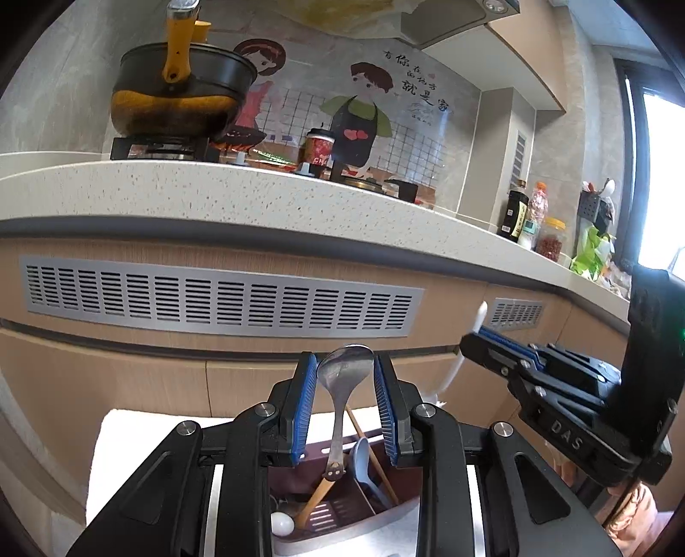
real distance the surface at [481, 256] to the surface at [227, 345] - 14.6 inches
the surface at [455, 408] z-depth - 22.5 inches
far object the surface at [140, 287] vs the surface at [436, 215] - The surface at [436, 215]
the surface at [259, 377] distance from lens - 13.0 inches
foreground pick, the surface at [227, 345] vs the surface at [481, 256] - The surface at [227, 345]
camera range to the surface at [137, 387] - 10.4 inches
